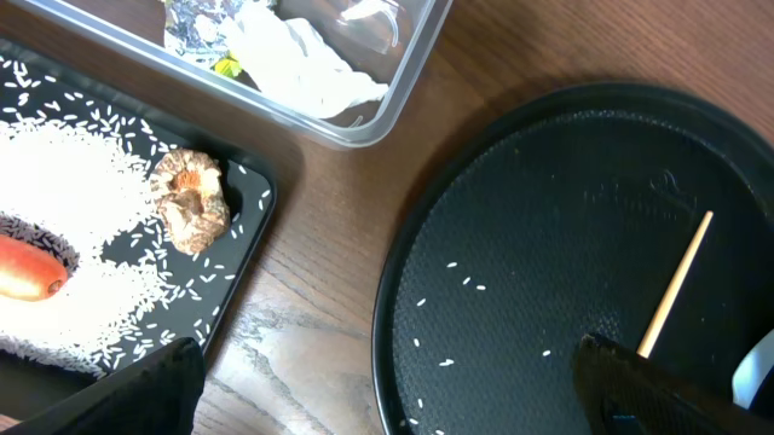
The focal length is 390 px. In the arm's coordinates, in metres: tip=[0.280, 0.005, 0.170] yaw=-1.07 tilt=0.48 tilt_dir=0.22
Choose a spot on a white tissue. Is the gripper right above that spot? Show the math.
White tissue: pixel (302, 76)
Spot straight below the gripper: (350, 267)
Offset right in the picture ≈ -0.033 m
Offset up in the picture ≈ 0.122 m
Picture right, in the arm's axes = (cos(yaw), sin(yaw)) = (cos(-1.07), sin(-1.07)) = (0.480, -0.877)
Picture up, in the arm's axes = (-sin(yaw), cos(yaw)) = (0.877, 0.480)
Move = offset right · picture right + offset up · picture up = -0.033 · (0.480, -0.877) + 0.122 · (0.877, 0.480) = (0.091, 0.088) m
Target = tip + move = (0.280, 0.005) + (0.091, 0.088) = (0.371, 0.093) m
Length of the move = √(0.091² + 0.088²) = 0.127 m
Lined up (within 0.02 m)? 0.127 ≥ 0.02, so no
